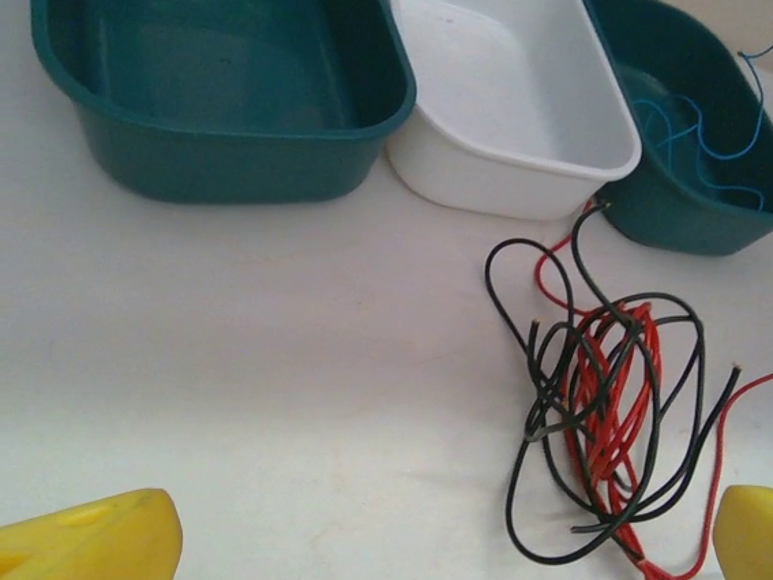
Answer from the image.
Input: how much sideways and how much vertical for the gripper to target the white bin at x=520, y=128
Roughly is fine. Reply in plain English.
Output: Roughly 6 cm right and 2 cm up.
Input: wrist view, fingers at the teal bin at x=210, y=94, up or down? Reply in plain English.
Output: In the picture, up.
Input: Relative to my fingertips, how far to the side is the teal bin at x=210, y=94? Roughly is fine. Reply in plain English.
Output: 13 cm left, more or less.
Input: How deep is the teal bin at x=210, y=94 relative to the fingertips, in the gripper's pointing direction? Roughly is fine. Reply in plain English.
Output: About 26 cm along the axis.
Input: How far does the arm still need to advance before the fingertips are even with the white bin at x=520, y=128? Roughly is fine. Reply in plain English.
Output: I'd say 36 cm.
